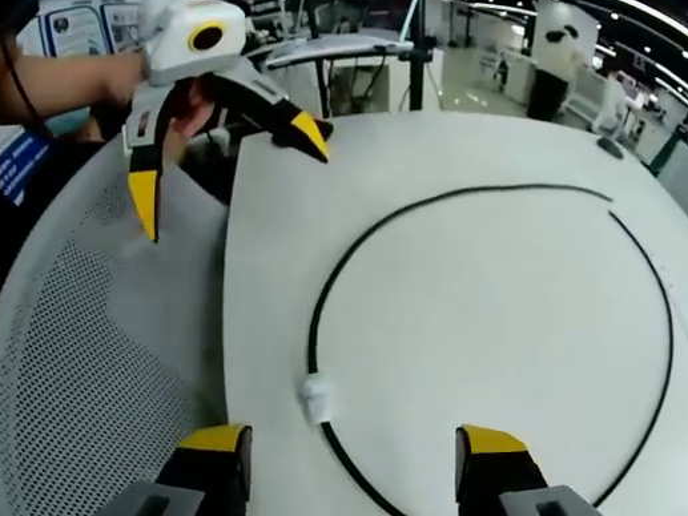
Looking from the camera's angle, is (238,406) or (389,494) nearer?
(389,494)

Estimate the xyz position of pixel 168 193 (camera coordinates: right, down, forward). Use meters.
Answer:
(-0.183, -0.073, 0.250)

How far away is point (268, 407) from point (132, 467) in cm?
11.5

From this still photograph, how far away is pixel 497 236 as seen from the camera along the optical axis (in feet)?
0.885

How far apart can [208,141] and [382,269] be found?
35.47 inches

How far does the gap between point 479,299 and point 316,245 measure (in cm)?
16.0

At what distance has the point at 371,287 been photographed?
0.773 feet

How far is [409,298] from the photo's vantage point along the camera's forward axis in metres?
0.226

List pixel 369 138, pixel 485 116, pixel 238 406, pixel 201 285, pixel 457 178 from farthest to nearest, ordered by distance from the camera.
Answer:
pixel 485 116 > pixel 369 138 > pixel 457 178 > pixel 201 285 > pixel 238 406

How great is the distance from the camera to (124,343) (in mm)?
157

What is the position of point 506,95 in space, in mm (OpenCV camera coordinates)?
(2311, -2459, 3090)

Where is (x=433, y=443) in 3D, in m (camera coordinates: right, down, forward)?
(0.060, 0.121, 0.149)

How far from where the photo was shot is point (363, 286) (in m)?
0.237

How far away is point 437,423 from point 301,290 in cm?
15.3

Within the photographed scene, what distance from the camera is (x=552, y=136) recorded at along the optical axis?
0.483m

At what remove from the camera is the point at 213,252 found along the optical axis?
0.933 ft

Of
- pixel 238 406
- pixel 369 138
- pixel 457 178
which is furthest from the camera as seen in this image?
pixel 369 138

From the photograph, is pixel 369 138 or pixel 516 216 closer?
pixel 516 216

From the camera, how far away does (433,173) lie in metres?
0.349

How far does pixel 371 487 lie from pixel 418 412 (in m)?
0.060

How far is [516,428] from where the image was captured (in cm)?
14.6

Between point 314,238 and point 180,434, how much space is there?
0.216 metres
